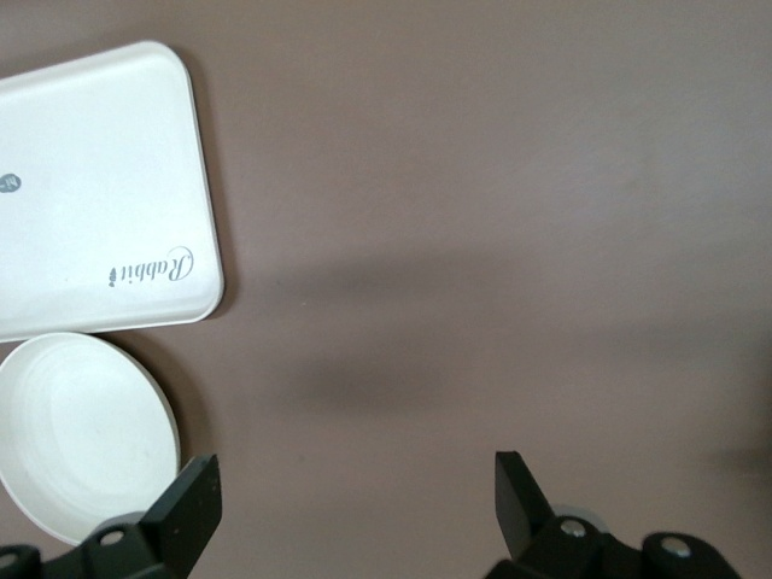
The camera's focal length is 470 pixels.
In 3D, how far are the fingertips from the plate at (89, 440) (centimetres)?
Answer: 38.5
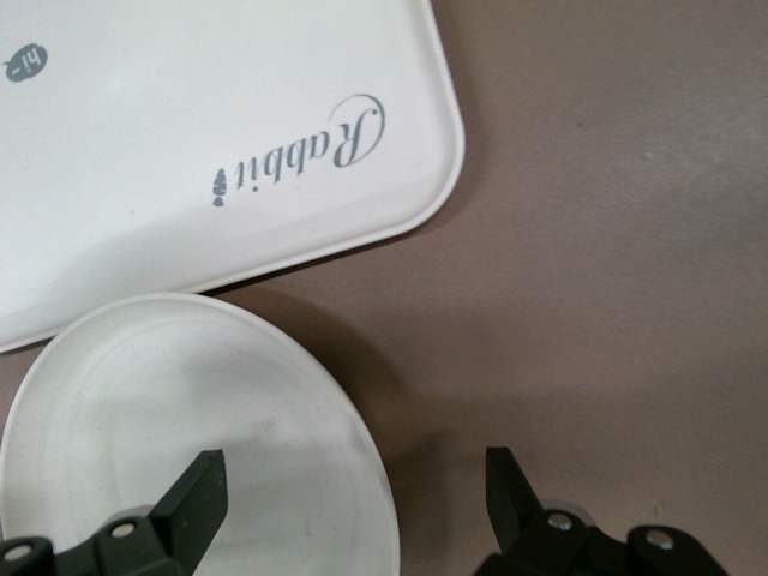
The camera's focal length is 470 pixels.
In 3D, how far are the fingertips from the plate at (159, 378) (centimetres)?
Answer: 11.4
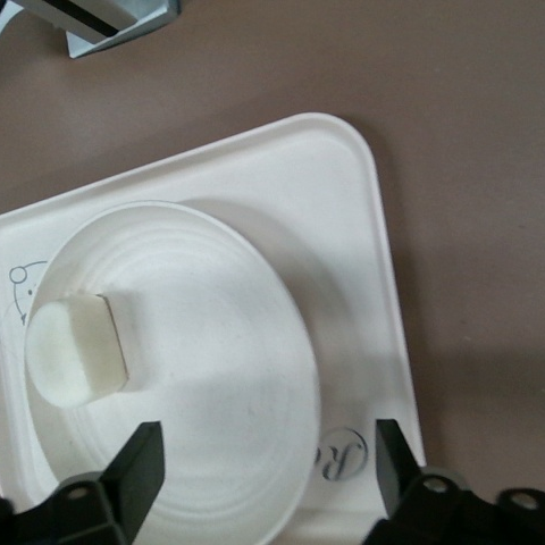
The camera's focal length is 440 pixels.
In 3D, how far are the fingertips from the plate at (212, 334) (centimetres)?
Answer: 9.6
